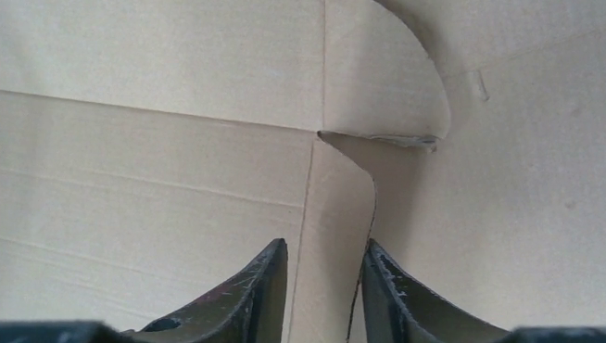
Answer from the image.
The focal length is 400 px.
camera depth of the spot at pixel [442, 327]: 2.7 inches
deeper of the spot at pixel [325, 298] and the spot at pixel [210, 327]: the spot at pixel [325, 298]
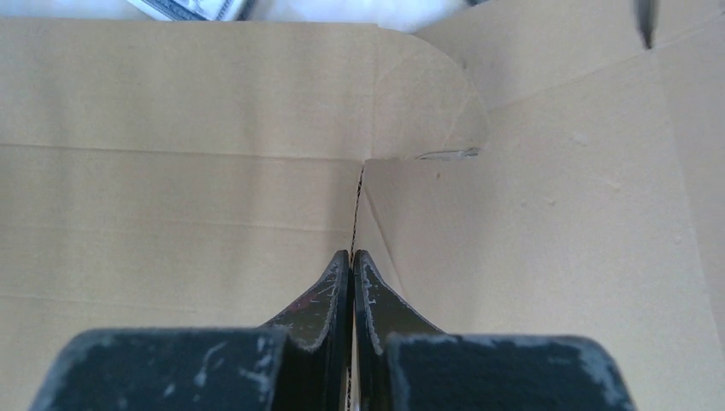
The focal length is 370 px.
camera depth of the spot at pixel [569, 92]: 8.6 inches
